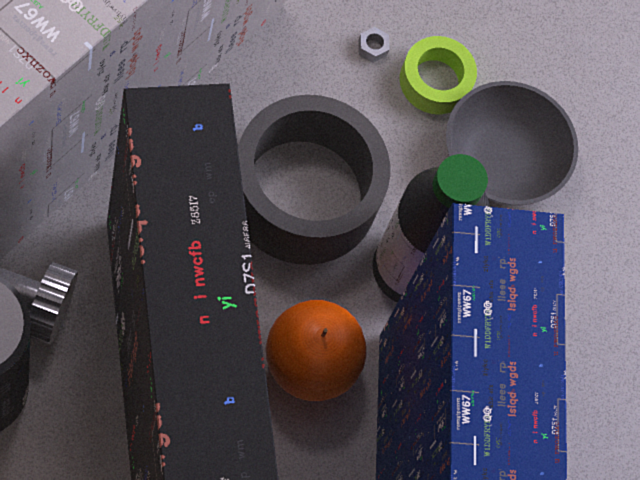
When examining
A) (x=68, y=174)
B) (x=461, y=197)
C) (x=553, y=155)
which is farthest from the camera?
(x=553, y=155)

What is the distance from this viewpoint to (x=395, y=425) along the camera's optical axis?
3.726 ft

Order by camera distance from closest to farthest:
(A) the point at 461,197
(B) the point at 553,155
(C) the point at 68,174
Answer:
(A) the point at 461,197
(C) the point at 68,174
(B) the point at 553,155

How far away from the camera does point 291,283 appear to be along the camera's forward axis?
4.033 ft

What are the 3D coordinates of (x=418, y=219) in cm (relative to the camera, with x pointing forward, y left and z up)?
(113.7, -5.8, 1.2)

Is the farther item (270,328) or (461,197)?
(270,328)

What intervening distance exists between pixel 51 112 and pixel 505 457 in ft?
1.05

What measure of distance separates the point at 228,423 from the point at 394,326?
0.694 ft

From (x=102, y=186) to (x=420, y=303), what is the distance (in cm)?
25.4

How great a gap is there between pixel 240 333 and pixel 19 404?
8.03 inches

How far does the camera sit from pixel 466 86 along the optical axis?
128.0 centimetres

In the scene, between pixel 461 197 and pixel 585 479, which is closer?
pixel 461 197

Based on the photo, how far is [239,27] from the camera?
4.112 ft

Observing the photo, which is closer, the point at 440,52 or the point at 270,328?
the point at 270,328

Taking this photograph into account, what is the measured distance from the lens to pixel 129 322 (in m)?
1.11

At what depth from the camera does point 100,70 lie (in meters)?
1.09

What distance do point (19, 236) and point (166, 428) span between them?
0.27m

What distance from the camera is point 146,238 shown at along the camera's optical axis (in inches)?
39.99

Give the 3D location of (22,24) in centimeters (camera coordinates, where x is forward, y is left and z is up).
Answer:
(104.8, 16.2, 11.8)

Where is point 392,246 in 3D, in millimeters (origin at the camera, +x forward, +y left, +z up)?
(1184, -45, -4)

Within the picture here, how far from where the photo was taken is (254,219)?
1205 millimetres

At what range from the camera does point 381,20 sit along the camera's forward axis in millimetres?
1310

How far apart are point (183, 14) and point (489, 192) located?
25.2 cm
